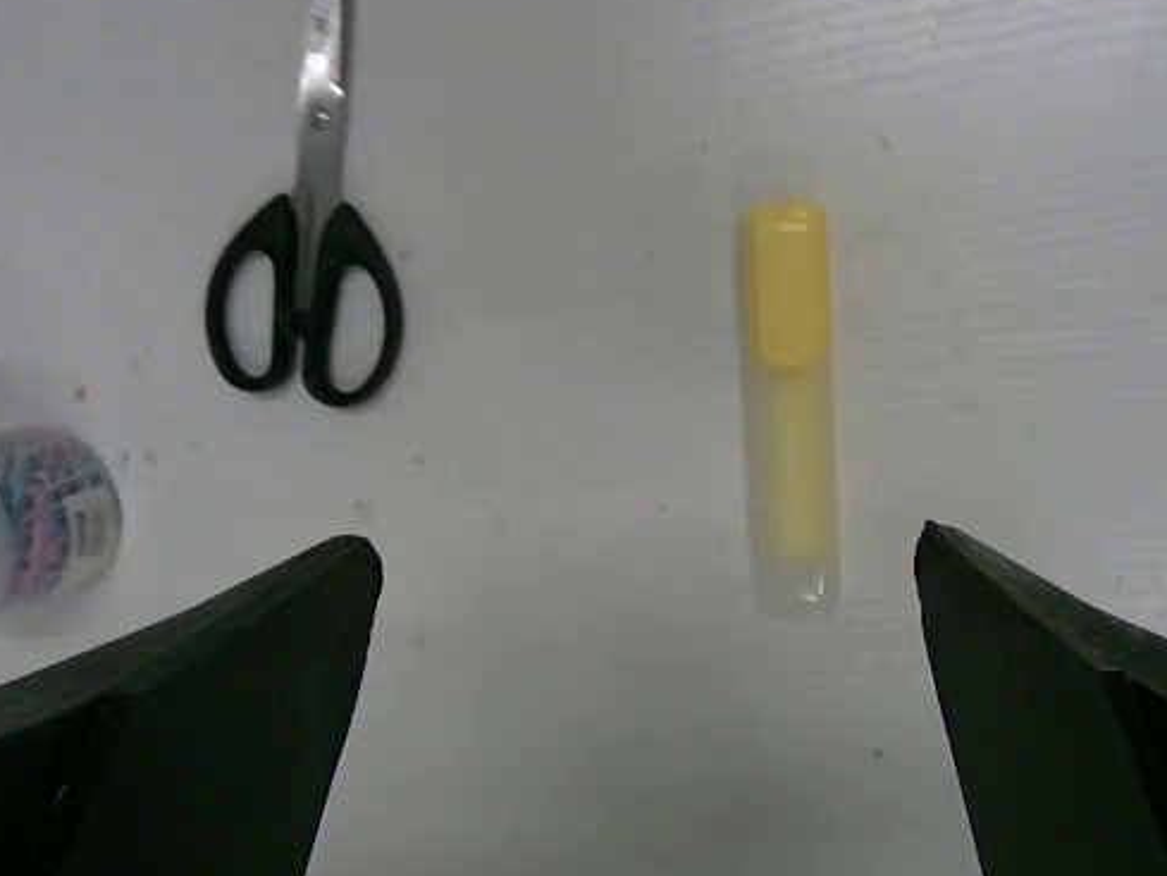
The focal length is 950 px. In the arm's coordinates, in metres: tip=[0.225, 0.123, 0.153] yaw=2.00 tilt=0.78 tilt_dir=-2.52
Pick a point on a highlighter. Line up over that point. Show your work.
Highlighter: at (786, 411)
Spot straight below the gripper: (749, 445)
Gap right in the image ~ 0.011 m
Gap up in the image ~ 0.010 m
Image right, in the arm's axes = (cos(yaw), sin(yaw)) = (cos(2.00), sin(2.00)) = (-0.416, 0.909)
Image up, in the arm's axes = (-sin(yaw), cos(yaw)) = (-0.909, -0.416)
Move = gap right * image right + gap up * image up = 0.011 * (-0.416, 0.909) + 0.010 * (-0.909, -0.416) = (-0.014, 0.006) m
New position = tip + move = (0.225, 0.123) + (-0.014, 0.006) = (0.211, 0.129) m
Distance to move = sqrt((-0.014)**2 + 0.006**2) = 0.015 m
Already lined up (within 0.02 m)? 0.015 < 0.02, so yes
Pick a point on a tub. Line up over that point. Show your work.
Tub: at (5, 526)
Spot straight below the gripper: (749, 445)
Gap right in the image ~ -0.219 m
Gap up in the image ~ -0.022 m
Image right, in the arm's axes = (cos(yaw), sin(yaw)) = (cos(2.00), sin(2.00)) = (-0.416, 0.909)
Image up, in the arm's axes = (-sin(yaw), cos(yaw)) = (-0.909, -0.416)
Move = gap right * image right + gap up * image up = -0.219 * (-0.416, 0.909) + (-0.022) * (-0.909, -0.416) = (0.111, -0.190) m
New position = tip + move = (0.225, 0.123) + (0.111, -0.190) = (0.336, -0.067) m
Distance to move = sqrt(0.111**2 + (-0.190)**2) = 0.220 m
Already lined up (within 0.02 m)? 0.220 >= 0.02, so no
